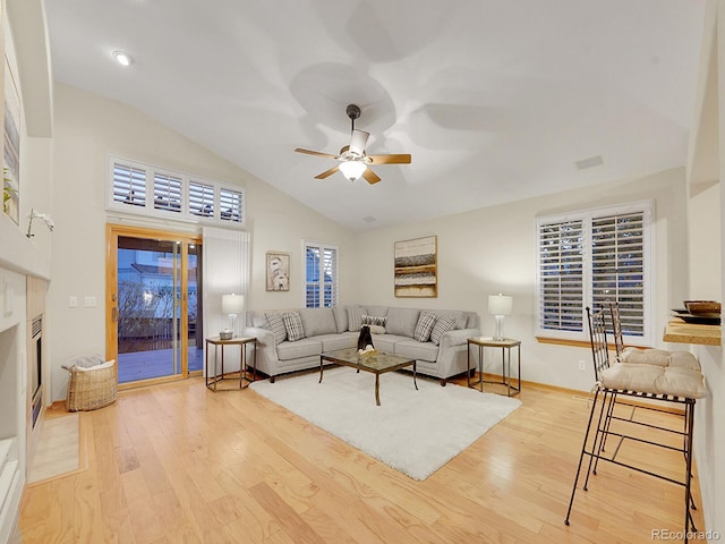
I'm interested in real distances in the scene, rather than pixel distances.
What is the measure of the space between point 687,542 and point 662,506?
476 mm

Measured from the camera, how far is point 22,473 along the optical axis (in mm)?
1907

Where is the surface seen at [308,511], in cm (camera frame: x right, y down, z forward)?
(-32, 141, 196)

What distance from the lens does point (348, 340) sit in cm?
545

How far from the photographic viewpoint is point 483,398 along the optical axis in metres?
3.86

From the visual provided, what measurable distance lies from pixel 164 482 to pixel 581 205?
4.86 meters

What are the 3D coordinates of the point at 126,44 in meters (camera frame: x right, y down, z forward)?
(-2.31, -2.22, 3.26)

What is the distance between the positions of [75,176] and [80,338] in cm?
190

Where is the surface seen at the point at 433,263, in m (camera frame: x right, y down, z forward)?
(1.18, -0.14, 5.55)

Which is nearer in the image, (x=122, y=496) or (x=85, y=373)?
(x=122, y=496)

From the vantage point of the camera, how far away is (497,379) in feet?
15.5

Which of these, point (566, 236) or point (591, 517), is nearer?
point (591, 517)

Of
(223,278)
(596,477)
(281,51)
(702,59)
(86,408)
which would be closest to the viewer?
(702,59)

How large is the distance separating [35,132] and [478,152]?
4198 millimetres

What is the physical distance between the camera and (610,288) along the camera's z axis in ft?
12.3

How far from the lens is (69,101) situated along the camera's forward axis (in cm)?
390

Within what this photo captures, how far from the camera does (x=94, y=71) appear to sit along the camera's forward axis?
3.69m

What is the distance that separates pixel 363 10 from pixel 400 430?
11.1 feet

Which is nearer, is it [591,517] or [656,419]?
[591,517]

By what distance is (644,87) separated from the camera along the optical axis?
8.43 ft

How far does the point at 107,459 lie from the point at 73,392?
147cm

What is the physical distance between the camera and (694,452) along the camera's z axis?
2590 millimetres

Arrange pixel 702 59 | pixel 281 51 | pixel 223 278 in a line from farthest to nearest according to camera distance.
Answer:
1. pixel 223 278
2. pixel 281 51
3. pixel 702 59
